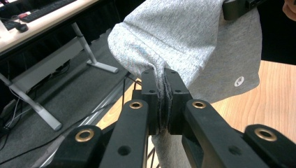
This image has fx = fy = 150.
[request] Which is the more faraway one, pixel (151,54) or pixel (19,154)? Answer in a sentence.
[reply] Of pixel (151,54) and pixel (19,154), the one farther from the camera is pixel (19,154).
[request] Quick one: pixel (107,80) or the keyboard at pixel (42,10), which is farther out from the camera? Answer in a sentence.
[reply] Looking at the keyboard at pixel (42,10) and pixel (107,80), the one further back is pixel (107,80).
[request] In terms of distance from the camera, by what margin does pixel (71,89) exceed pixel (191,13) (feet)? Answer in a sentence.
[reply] Measured from the camera, pixel (71,89) sits behind pixel (191,13) by 4.8 feet.
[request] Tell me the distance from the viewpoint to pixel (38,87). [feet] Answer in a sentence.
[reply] The distance from the camera to pixel (38,87) comes out to 5.8 feet.
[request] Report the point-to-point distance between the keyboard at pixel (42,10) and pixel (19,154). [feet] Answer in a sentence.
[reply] Measured point to point, the keyboard at pixel (42,10) and pixel (19,154) are 3.7 feet apart.
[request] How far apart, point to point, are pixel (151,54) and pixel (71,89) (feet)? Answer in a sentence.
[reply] The vector from pixel (151,54) to pixel (71,89) has a length of 5.6 feet.
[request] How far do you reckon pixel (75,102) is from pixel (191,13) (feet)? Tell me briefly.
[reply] Going straight from pixel (75,102) to pixel (191,13) covers 5.0 feet.
